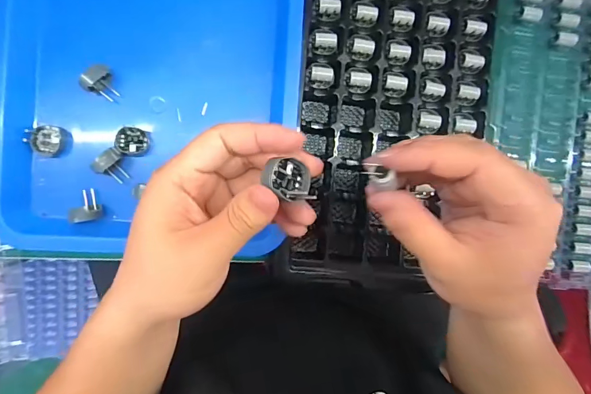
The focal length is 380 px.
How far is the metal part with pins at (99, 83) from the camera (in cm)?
35.4
